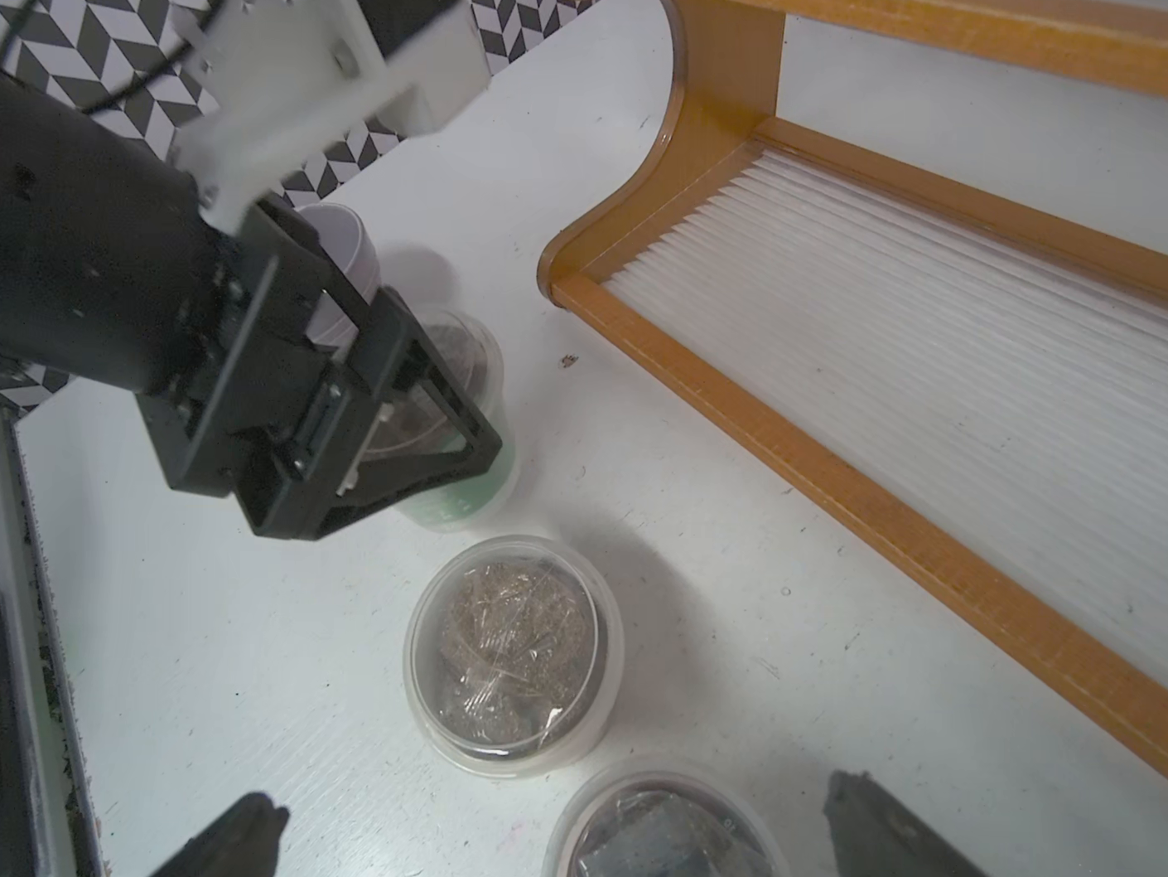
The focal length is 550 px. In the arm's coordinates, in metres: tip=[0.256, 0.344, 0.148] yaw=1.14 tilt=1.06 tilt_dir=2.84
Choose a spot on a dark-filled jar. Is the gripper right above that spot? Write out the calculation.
Dark-filled jar: at (667, 871)
Spot straight below the gripper: (588, 838)
Offset right in the image ≈ 0.022 m
Offset up in the image ≈ -0.007 m
Image right, in the arm's axes = (cos(yaw), sin(yaw)) = (cos(1.14), sin(1.14)) = (0.418, 0.909)
Image up, in the arm's axes = (-sin(yaw), cos(yaw)) = (-0.909, 0.418)
Move = offset right × image right + offset up × image up = 0.022 × (0.418, 0.909) + (-0.007) × (-0.909, 0.418) = (0.016, 0.017) m
Target = tip + move = (0.256, 0.344) + (0.016, 0.017) = (0.272, 0.361) m
Length of the move = √(0.016² + 0.017²) = 0.023 m
Lined up (within 0.02 m)? 0.023 ≥ 0.02, so no
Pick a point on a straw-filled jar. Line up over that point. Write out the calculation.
Straw-filled jar: at (512, 655)
Spot straight below the gripper: (588, 838)
Offset right in the image ≈ -0.022 m
Offset up in the image ≈ 0.050 m
Image right, in the arm's axes = (cos(yaw), sin(yaw)) = (cos(1.14), sin(1.14)) = (0.418, 0.909)
Image up, in the arm's axes = (-sin(yaw), cos(yaw)) = (-0.909, 0.418)
Move = offset right × image right + offset up × image up = -0.022 × (0.418, 0.909) + 0.050 × (-0.909, 0.418) = (-0.055, 0.001) m
Target = tip + move = (0.256, 0.344) + (-0.055, 0.001) = (0.201, 0.345) m
Length of the move = √((-0.055)² + 0.001²) = 0.055 m
Lined up before moving (within 0.02 m)? 0.055 ≥ 0.02, so no
